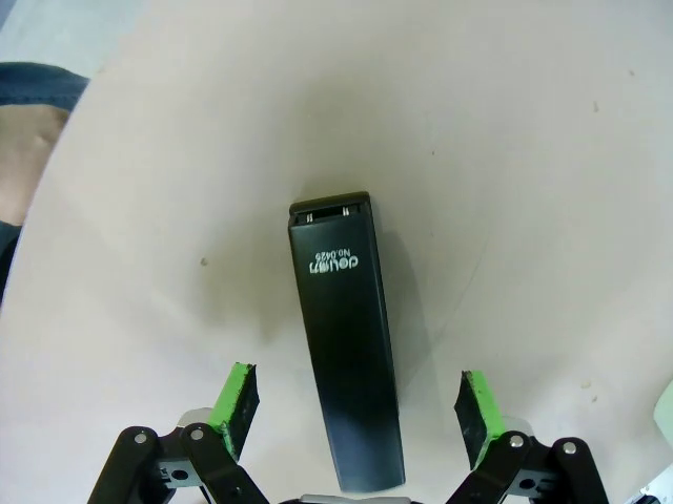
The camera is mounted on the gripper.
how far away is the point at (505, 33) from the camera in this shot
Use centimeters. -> 12.2 centimetres
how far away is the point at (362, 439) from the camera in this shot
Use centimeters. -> 14.8 centimetres
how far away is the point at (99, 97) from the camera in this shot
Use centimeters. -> 14.3 centimetres
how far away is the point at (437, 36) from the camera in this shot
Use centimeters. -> 12.6 centimetres
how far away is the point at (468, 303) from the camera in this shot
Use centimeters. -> 16.1 centimetres
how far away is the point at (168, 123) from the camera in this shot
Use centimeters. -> 14.6 centimetres
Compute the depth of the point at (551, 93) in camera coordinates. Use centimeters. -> 12.7 centimetres
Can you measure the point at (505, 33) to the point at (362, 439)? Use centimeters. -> 17.6 centimetres
